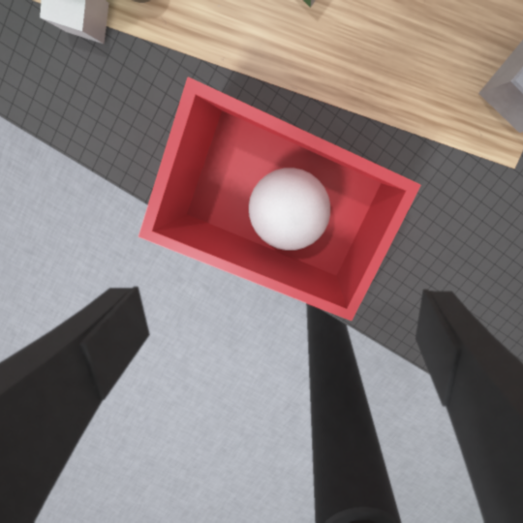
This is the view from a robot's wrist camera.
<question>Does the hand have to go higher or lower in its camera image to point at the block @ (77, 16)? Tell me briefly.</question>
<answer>Up, toward the block @ (77, 16).</answer>
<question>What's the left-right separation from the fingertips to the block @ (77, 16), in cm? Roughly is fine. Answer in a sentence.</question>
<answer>It's 14 cm left.</answer>
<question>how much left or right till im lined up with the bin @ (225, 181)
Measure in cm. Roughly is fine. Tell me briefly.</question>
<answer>Approximately 6 cm left.</answer>
